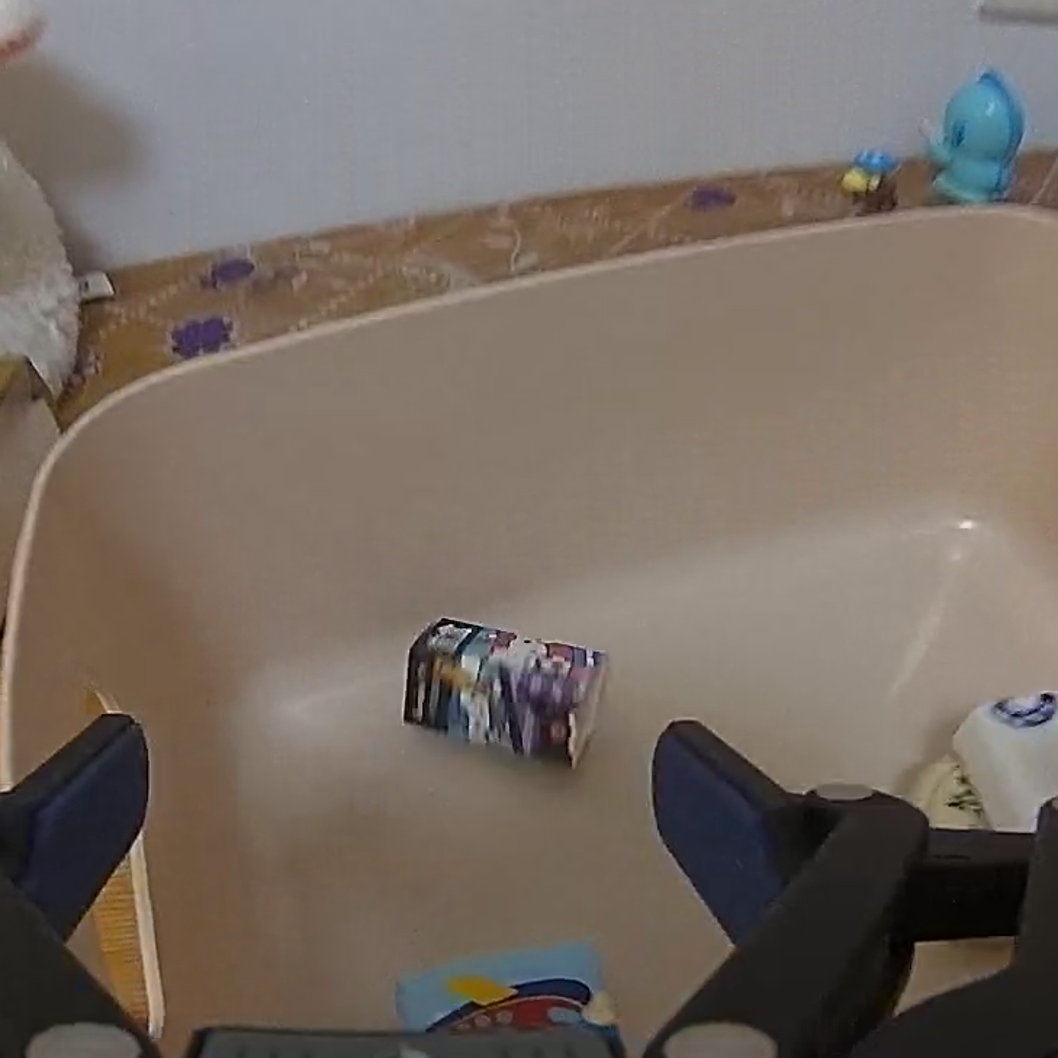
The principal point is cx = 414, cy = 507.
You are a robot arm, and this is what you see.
- Using a camera-centered coordinate system with x right, y down, z forward, where is the blue card, in centimetres?
= (2.2, 11.3, 22.1)
